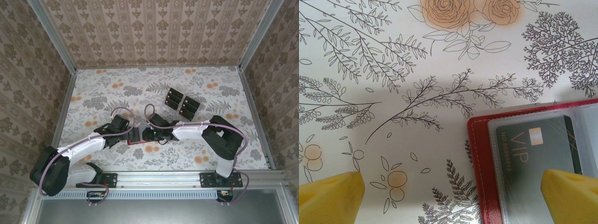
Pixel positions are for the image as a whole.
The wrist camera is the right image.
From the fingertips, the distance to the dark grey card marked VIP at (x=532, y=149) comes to 6 centimeters.
